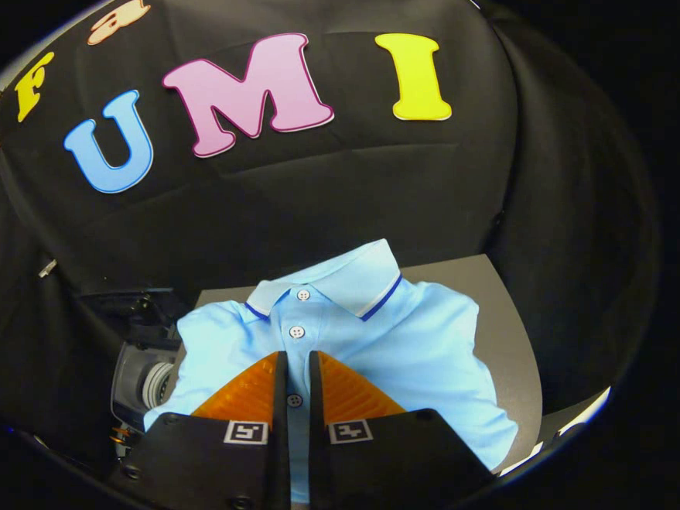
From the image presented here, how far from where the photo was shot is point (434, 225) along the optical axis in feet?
2.38

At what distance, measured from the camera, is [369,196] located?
0.64 meters

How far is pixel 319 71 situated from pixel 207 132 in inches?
12.25

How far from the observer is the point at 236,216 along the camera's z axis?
2.098 feet

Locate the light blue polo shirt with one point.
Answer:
(417, 337)

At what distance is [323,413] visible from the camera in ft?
0.27

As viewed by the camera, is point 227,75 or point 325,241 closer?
point 227,75

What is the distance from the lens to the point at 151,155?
471mm

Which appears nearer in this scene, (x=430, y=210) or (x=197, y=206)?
(x=197, y=206)

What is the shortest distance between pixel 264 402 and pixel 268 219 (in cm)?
62.3

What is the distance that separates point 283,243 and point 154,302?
42.2 centimetres

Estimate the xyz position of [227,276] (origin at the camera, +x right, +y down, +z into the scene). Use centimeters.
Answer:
(-36.9, 8.4, 77.9)

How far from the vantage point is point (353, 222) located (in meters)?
0.69

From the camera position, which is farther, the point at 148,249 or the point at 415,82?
the point at 148,249

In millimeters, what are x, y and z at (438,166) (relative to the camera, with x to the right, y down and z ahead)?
(265, -262, 594)

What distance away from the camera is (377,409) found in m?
0.09

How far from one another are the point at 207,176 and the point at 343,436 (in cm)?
66.4

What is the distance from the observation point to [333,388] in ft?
0.33

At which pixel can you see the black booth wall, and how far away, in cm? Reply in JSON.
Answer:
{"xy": [278, 199], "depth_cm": 62.4}
